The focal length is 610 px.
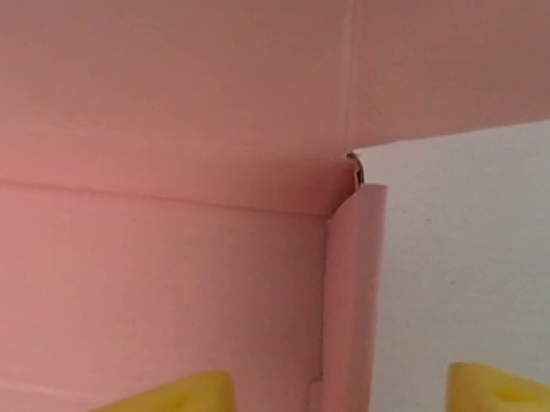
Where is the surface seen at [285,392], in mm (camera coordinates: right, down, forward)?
(2, 40, 135)

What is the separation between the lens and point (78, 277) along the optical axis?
142 mm

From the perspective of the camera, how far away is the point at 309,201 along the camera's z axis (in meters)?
0.14

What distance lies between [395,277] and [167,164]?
58mm

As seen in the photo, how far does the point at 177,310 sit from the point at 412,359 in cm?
5.3

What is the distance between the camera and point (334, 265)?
0.448ft

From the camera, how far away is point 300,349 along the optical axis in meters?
0.14

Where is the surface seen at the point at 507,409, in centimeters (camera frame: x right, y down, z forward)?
(2.9, 2.5, 7.5)

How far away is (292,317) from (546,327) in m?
0.06

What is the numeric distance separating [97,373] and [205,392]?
0.206 ft

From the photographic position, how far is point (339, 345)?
5.23 inches

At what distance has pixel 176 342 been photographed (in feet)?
0.45

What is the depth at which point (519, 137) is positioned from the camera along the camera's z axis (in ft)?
0.45

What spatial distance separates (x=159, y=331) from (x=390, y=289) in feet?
0.17

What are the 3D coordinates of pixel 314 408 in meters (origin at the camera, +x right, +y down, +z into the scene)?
(0.009, 0.043, 0.134)

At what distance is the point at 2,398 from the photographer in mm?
141

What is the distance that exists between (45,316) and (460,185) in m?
0.10

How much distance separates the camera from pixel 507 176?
0.452 feet
